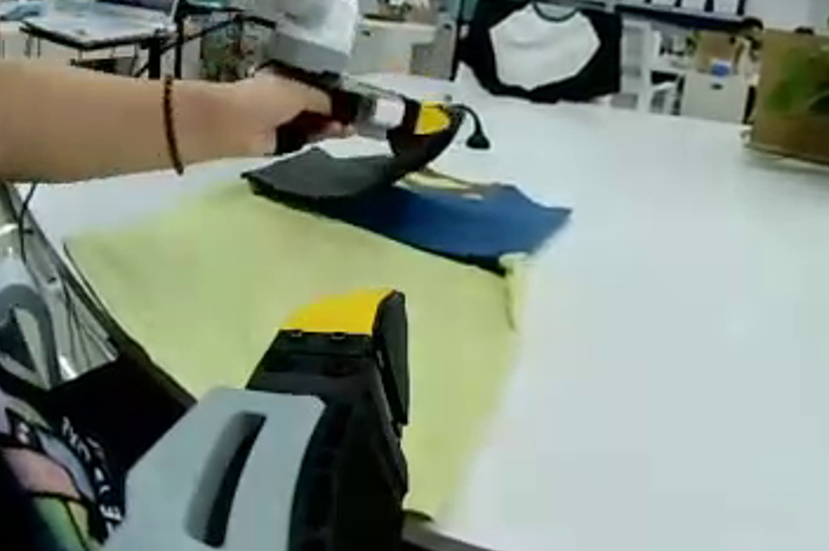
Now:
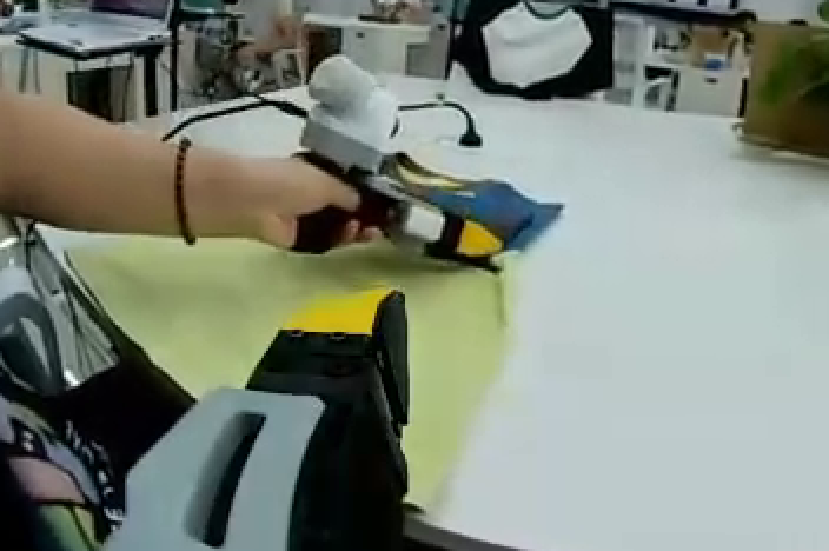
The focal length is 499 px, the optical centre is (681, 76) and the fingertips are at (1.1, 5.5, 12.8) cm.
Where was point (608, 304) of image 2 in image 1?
[617, 310]
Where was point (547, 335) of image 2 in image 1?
[555, 339]
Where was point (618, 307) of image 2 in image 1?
[627, 313]
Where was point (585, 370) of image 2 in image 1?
[594, 376]
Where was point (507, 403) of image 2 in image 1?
[515, 410]
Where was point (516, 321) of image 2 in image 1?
[524, 325]
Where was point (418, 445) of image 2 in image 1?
[420, 448]
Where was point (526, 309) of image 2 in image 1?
[534, 313]
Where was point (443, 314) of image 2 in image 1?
[449, 316]
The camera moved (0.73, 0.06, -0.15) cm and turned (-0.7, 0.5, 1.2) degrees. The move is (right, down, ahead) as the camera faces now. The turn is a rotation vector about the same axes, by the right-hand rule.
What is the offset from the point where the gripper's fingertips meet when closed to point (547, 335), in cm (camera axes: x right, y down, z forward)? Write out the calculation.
Match in image 1: (555, 339)
Lens distortion: too large to triangulate
Estimated depth ≈ 28.9 cm
Right of the camera ≈ -8.8 cm
Down from the camera ≈ 17.1 cm
From the fingertips = (right, down, depth) − fingertips = (-8.8, 17.1, 28.9) − (1.1, 5.5, 12.8) = (-9.9, 11.6, 16.1) cm
If I closed now, would that point be between the fingertips? no
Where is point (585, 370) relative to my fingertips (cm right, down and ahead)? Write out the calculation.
Match in image 1: (594, 376)
Lens distortion: too large to triangulate
Estimated depth ≈ 25.9 cm
Right of the camera ≈ -5.8 cm
Down from the camera ≈ 17.8 cm
From the fingertips = (right, down, depth) − fingertips = (-5.8, 17.8, 25.9) − (1.1, 5.5, 12.8) = (-6.9, 12.3, 13.1) cm
If I closed now, would that point be between the fingertips? no
